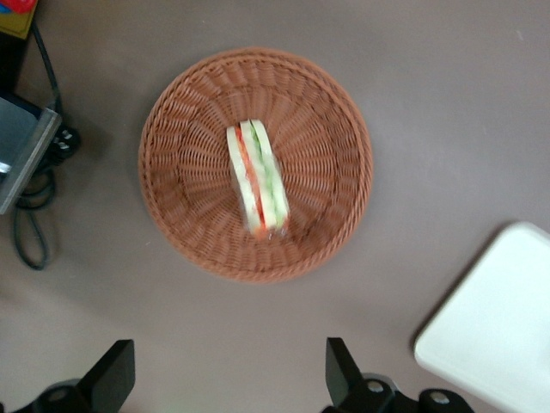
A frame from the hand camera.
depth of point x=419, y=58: 42.9cm
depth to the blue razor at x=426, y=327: Not in this picture
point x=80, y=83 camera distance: 44.6cm
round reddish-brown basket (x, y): x=189, y=224
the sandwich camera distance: 37.6cm
